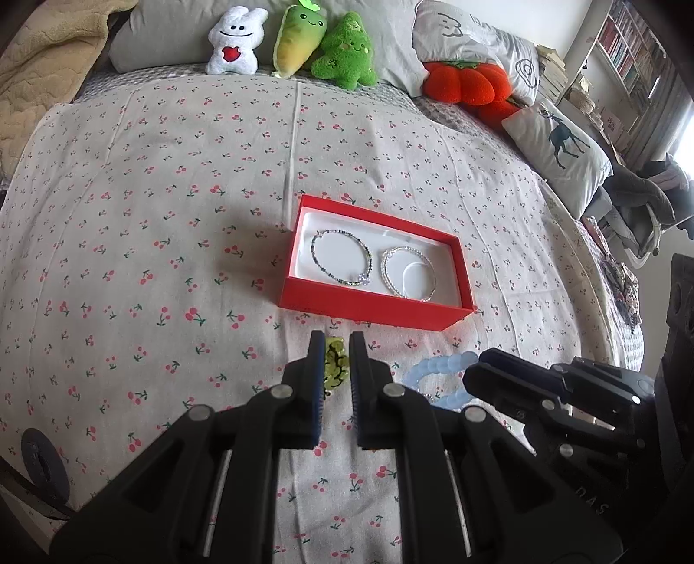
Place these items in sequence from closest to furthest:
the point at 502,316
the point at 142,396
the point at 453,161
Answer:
1. the point at 142,396
2. the point at 502,316
3. the point at 453,161

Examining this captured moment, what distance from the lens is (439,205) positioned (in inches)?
15.52

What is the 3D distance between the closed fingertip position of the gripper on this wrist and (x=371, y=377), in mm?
47

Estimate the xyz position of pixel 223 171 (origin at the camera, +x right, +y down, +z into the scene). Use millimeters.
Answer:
(-139, -125, 293)

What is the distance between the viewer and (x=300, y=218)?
24.7cm

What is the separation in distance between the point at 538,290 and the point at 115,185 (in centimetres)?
66.9

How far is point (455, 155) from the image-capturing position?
46.3cm

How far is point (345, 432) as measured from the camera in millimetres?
198

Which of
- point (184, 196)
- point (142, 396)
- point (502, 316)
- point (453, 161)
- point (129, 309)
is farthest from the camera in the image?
point (453, 161)

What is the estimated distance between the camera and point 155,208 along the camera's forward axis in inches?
9.70

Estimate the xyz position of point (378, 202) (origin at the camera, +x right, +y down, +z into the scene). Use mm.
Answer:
(54, -91, 332)

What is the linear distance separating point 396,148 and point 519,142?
58.4cm

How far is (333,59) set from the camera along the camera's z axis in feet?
1.503

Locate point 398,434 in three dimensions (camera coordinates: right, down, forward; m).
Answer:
(0.018, 0.046, 0.065)

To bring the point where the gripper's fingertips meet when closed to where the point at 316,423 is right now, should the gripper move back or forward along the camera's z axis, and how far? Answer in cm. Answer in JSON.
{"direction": "back", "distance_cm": 5.9}

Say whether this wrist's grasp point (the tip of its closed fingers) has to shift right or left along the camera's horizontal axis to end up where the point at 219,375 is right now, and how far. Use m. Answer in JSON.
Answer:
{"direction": "left", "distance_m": 0.094}

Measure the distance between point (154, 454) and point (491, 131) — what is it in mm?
995

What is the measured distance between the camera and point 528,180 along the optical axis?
0.505m

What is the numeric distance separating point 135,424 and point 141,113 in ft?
1.410

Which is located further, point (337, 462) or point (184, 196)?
point (184, 196)

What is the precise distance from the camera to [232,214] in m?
0.270

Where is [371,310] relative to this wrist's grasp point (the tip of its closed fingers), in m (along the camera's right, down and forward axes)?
(0.033, -0.001, 0.107)

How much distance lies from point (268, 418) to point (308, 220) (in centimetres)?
20.6

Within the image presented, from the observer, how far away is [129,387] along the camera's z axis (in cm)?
15.7

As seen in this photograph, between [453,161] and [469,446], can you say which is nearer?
[469,446]

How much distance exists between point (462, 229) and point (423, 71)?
1.988ft

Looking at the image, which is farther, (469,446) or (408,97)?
(408,97)
